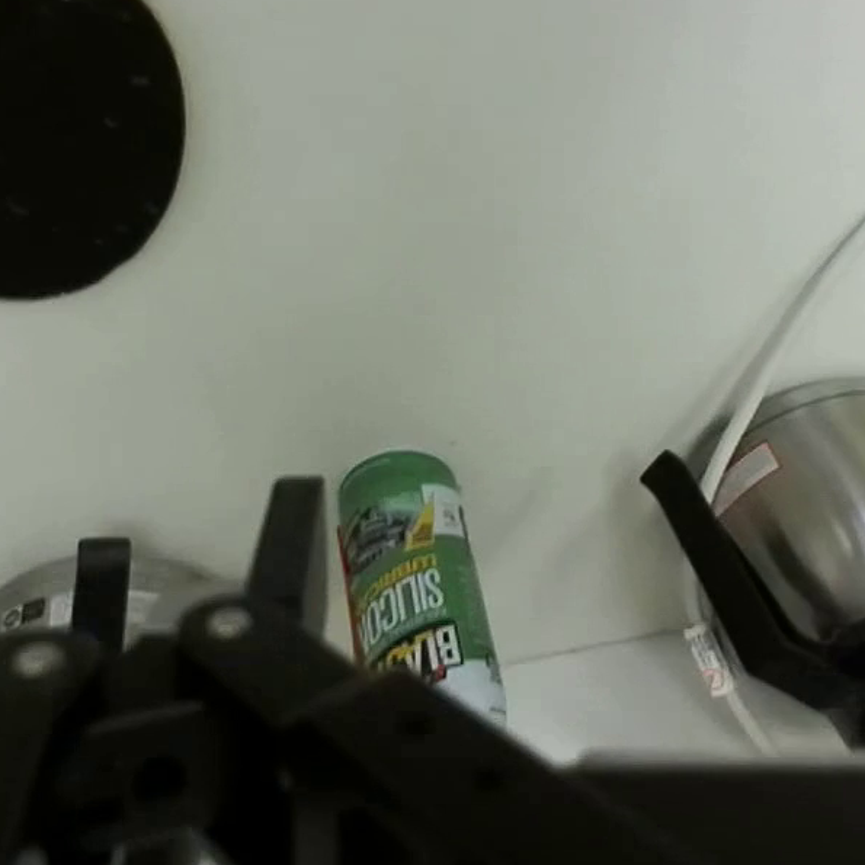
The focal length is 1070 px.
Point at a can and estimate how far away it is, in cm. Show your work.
Position in the image: (404, 544)
Edge pixels: (350, 607), (478, 579)
Apparent span = sqrt((478 - 350)^2 + (607 - 579)^2) = 131 px
True span: about 6.2 cm
Distance = focal length * true span / apparent span = 1070 * 6.2 / 131 = 50.6 cm
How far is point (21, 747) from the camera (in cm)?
9.4
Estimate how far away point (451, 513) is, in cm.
53.7
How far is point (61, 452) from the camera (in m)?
0.528
